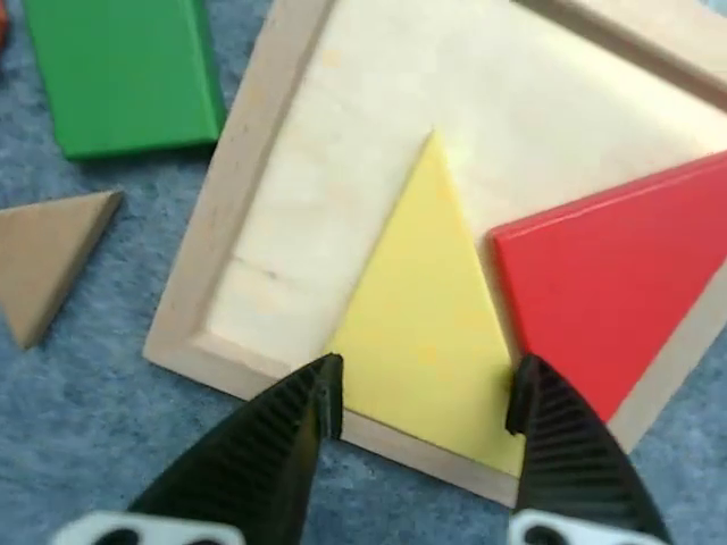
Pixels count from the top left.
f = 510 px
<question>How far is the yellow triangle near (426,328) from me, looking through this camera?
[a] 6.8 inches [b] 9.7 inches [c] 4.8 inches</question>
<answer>c</answer>
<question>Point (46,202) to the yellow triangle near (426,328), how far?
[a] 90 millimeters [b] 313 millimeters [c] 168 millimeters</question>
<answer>a</answer>
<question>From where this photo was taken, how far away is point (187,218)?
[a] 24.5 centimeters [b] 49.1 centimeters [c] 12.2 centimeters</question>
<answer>c</answer>
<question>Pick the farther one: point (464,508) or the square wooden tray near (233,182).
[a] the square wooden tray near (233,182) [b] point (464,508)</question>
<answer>b</answer>
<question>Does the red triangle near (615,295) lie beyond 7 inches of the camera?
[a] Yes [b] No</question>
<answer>b</answer>
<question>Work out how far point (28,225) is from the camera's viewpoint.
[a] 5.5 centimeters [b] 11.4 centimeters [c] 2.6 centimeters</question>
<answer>b</answer>
